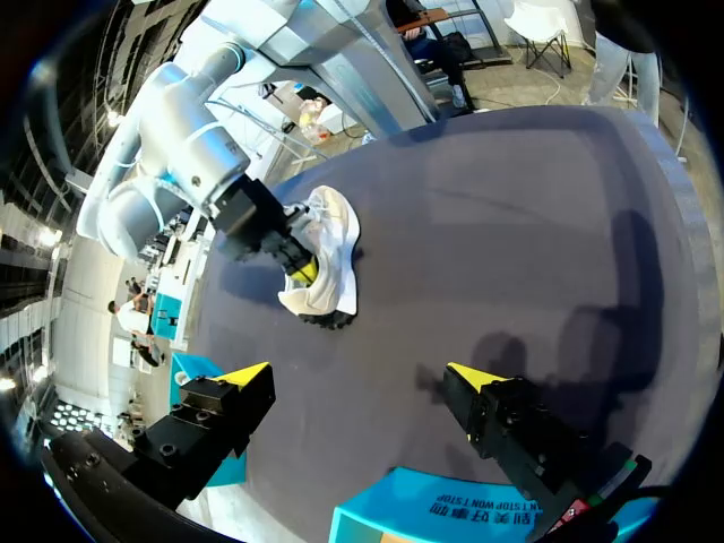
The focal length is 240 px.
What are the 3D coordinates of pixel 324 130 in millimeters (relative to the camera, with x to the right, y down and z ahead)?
(-381, -1550, 2180)

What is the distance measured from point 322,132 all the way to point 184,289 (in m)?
2.016

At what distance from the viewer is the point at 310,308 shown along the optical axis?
34.5 cm

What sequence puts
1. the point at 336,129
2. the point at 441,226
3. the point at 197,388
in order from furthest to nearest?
1. the point at 336,129
2. the point at 441,226
3. the point at 197,388

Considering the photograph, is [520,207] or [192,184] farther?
[520,207]

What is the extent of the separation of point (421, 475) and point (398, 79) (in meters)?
1.017

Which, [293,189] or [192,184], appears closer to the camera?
[192,184]

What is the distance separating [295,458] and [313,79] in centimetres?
109.0

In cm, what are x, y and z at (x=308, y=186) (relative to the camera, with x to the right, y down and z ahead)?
(-14.4, -25.2, 62.1)

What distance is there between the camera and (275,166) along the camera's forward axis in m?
2.796

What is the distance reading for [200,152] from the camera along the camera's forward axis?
0.707 feet

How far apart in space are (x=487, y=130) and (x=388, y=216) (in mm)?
268

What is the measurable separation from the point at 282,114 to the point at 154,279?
3560mm

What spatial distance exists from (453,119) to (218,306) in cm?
89.4

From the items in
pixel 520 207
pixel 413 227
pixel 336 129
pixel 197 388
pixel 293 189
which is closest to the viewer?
pixel 197 388

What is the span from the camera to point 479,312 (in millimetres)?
283

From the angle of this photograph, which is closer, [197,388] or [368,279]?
[197,388]

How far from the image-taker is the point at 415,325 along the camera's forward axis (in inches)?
12.97

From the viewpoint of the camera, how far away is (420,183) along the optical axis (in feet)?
1.322

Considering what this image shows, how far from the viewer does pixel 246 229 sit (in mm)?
264

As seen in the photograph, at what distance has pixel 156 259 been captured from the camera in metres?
4.627

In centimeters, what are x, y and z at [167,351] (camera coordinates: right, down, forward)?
(-363.4, 140.8, 328.3)

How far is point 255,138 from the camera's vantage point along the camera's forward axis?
290.4 centimetres
